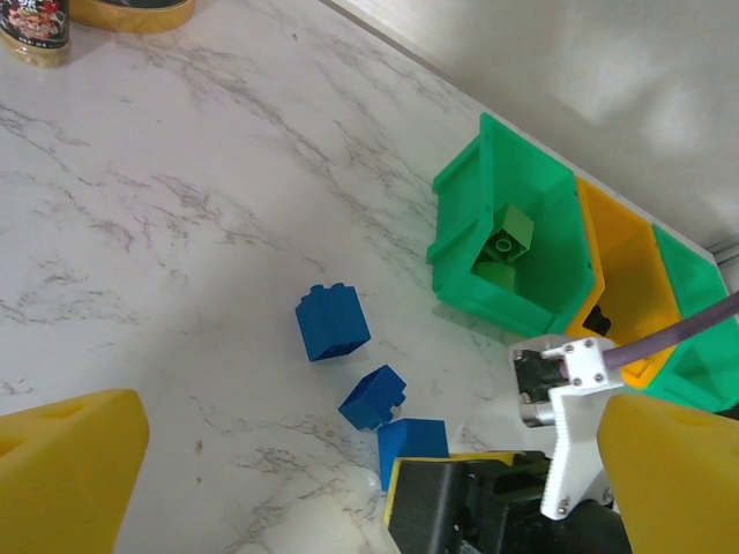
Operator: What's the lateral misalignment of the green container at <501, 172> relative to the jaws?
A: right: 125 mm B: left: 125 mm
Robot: A
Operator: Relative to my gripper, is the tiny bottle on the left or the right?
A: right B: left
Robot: B
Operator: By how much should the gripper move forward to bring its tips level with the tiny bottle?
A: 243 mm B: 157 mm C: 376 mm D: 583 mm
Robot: A
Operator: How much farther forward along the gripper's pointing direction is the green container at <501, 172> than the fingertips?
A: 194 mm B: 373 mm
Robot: B
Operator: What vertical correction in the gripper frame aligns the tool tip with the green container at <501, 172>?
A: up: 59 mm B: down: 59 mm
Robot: B
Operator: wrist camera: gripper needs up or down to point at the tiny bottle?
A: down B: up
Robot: B
